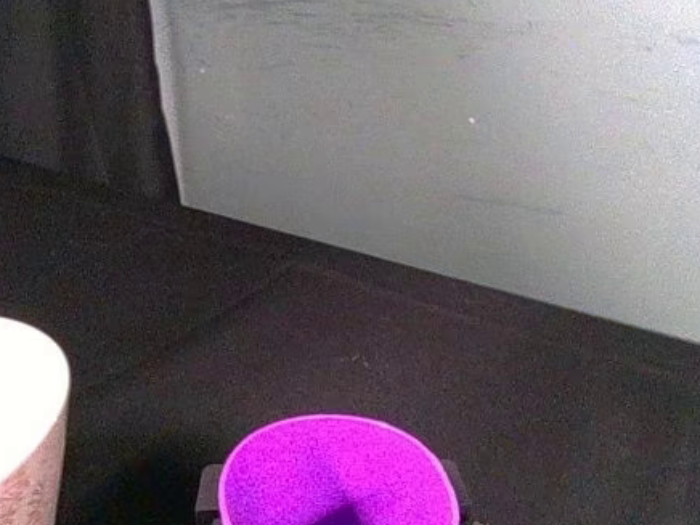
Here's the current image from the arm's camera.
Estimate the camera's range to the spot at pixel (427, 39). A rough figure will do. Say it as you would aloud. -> Seventy centimetres.
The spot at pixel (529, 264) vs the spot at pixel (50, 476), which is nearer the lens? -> The spot at pixel (50, 476).
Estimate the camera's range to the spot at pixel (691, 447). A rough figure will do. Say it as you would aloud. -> Thirty centimetres.
